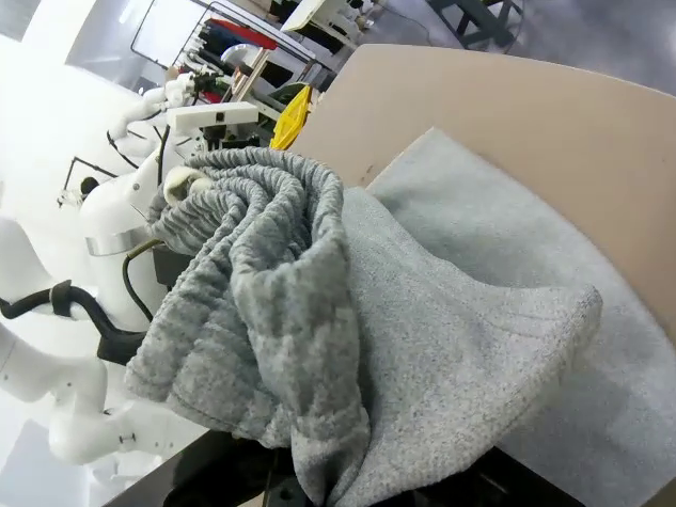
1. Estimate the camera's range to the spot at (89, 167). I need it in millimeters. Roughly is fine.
~2086 mm
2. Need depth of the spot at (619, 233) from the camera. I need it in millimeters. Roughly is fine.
~169 mm
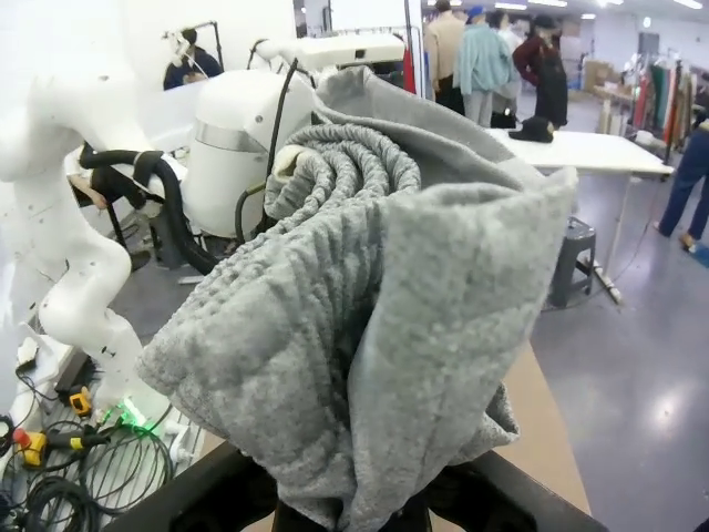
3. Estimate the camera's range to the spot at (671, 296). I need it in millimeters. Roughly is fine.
~2004 mm
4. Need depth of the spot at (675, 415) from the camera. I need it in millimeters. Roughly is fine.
~1353 mm
